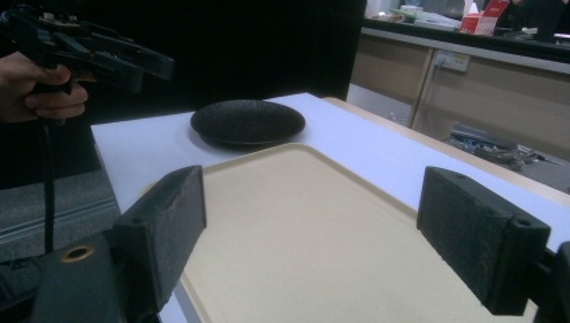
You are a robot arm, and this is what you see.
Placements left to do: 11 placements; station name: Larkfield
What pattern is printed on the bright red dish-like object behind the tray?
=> The dish-like object behind the tray is black rather than bright red.
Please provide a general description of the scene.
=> An empty beige tray and a dark, rounded dish-like object rest on a white tabletop, with two dark gripper jaws in the foreground. At the left, a hand holds a black device with a cable hanging from it. A counter with assorted items is visible in the background at the right.
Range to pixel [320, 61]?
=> About 101.6 cm.
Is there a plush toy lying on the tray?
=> No, there is no plush toy on the tray.
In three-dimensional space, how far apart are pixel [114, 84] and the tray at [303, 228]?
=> 23.8 cm
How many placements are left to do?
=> There are 11 placements left to do.
